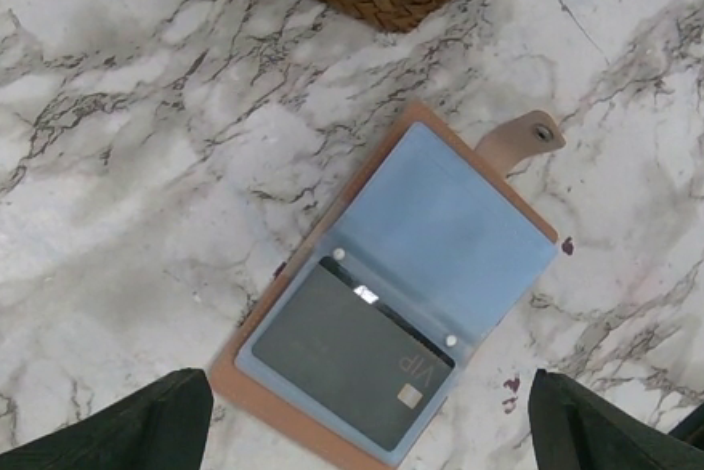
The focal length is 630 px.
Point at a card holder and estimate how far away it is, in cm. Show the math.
Location: (406, 236)
Opposite edges: (287, 437), (531, 113)
Apparent size = sqrt((531 - 287)^2 + (437 - 113)^2) = 406 px
Physical size ≈ 18.4 cm
Depth = focal length * physical size / apparent size = 630 * 18.4 / 406 = 28.6 cm
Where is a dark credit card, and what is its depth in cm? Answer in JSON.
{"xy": [360, 369], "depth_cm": 29.0}
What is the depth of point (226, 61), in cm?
26.1
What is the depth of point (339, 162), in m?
0.28
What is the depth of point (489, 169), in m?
0.31
